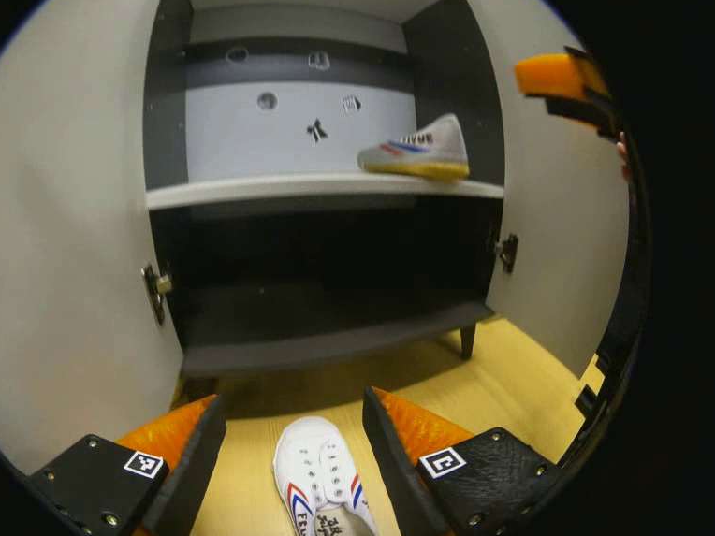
Pixel 403,99 vs pixel 273,67, which is nearer the lens?
A: pixel 273,67 B: pixel 403,99
Answer: A
camera distance: pixel 513,422 less than pixel 343,147?
A: No B: Yes
Answer: B
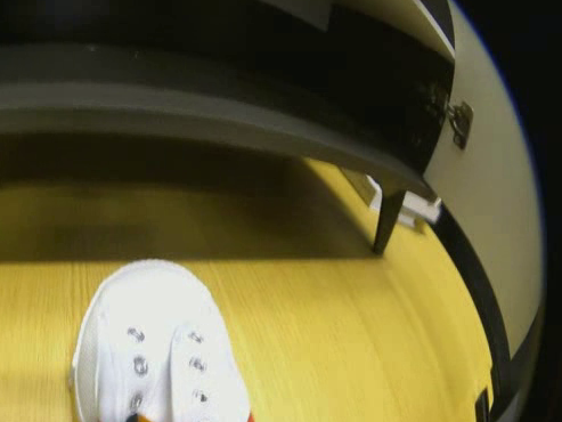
Pixel 143,408 vs pixel 196,345, which is nearer the lens?
A: pixel 196,345 B: pixel 143,408
Answer: B
camera distance: pixel 32,113 less than pixel 81,301?
A: Yes B: No
Answer: A
